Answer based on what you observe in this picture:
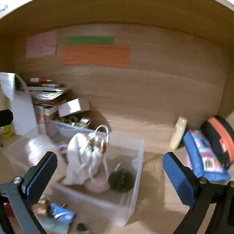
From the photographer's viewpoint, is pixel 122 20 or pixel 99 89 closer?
pixel 122 20

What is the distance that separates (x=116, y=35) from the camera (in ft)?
0.977

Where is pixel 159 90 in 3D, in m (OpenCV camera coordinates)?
(0.122, -0.077, 0.344)

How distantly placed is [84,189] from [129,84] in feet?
0.956

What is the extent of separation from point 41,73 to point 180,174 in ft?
1.554

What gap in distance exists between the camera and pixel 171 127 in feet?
1.252

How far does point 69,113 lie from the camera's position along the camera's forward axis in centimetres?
32.9

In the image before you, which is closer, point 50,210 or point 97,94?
point 50,210

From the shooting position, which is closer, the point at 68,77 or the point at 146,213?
the point at 146,213

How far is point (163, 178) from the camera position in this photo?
257 millimetres

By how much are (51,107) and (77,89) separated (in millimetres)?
104

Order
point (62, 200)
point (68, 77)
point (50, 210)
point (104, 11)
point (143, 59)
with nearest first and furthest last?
point (50, 210) < point (62, 200) < point (104, 11) < point (143, 59) < point (68, 77)

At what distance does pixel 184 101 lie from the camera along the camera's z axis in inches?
13.49

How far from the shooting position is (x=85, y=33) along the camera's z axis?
0.303 m

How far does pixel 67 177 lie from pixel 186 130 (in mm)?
342

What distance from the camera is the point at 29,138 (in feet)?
0.793

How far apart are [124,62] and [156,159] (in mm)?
280

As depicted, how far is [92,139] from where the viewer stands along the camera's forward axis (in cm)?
20.2

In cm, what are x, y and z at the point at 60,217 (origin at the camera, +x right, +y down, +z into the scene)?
(-9.2, 16.9, 14.4)

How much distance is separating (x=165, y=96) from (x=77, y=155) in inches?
11.30

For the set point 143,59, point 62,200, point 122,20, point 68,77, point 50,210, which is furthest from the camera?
point 68,77

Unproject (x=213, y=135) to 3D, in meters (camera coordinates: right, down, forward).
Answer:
(0.248, 0.046, 0.251)

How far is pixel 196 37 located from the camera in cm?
25.3
